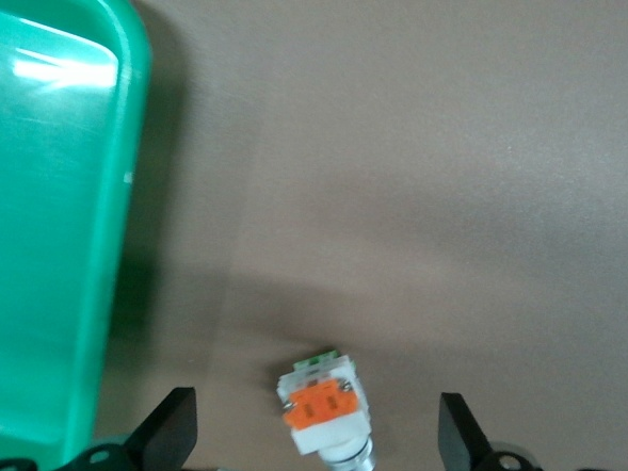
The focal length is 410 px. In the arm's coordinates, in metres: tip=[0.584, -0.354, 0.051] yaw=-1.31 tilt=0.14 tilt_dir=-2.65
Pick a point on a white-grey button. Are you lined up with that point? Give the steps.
White-grey button: pixel (324, 410)
Going straight down, the gripper lands at: (320, 376)
Offset right in the image ≈ 0.001 m
Offset up in the image ≈ -0.014 m
Image right, in the arm's axes = (cos(yaw), sin(yaw)) = (cos(-1.31), sin(-1.31)) = (0.258, -0.966)
Image up, in the arm's axes = (-sin(yaw), cos(yaw)) = (0.966, 0.258)
Move = offset right × image right + offset up × image up = 0.001 × (0.258, -0.966) + (-0.014) × (0.966, 0.258) = (-0.013, -0.005) m
Target = tip + move = (0.584, -0.354) + (-0.013, -0.005) = (0.571, -0.359) m
Distance to move = √((-0.013)² + (-0.005)²) = 0.014 m
Lined up (within 0.02 m)? 0.014 < 0.02, so yes
